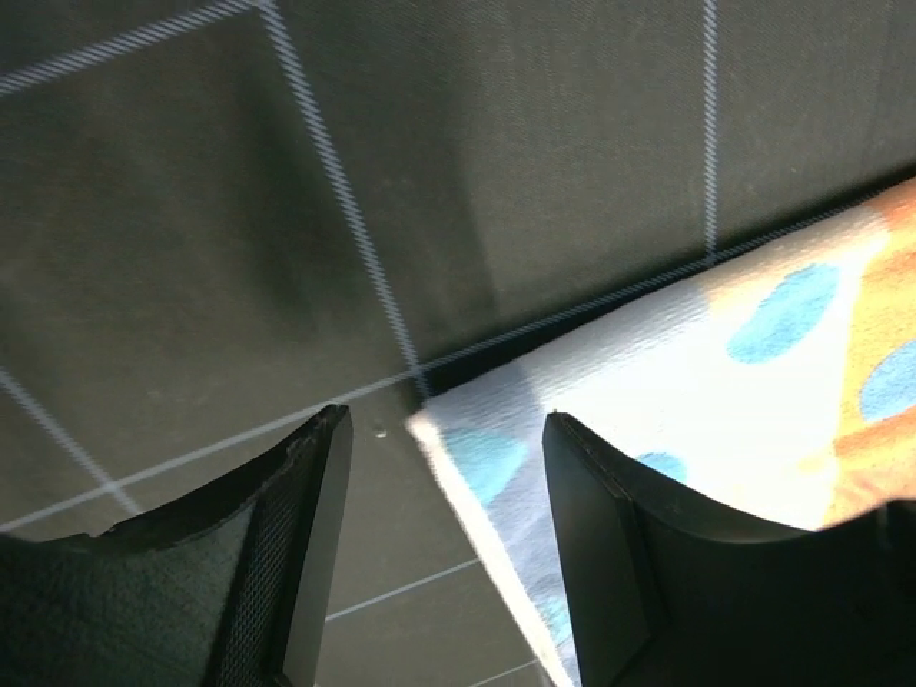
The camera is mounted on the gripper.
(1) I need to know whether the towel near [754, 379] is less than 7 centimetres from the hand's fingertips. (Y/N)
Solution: N
